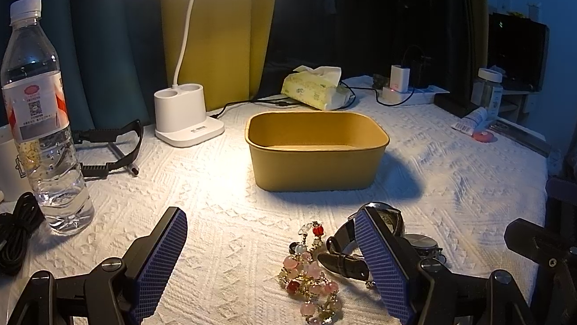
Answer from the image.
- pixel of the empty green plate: not in view
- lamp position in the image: x=190, y=121
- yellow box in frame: true
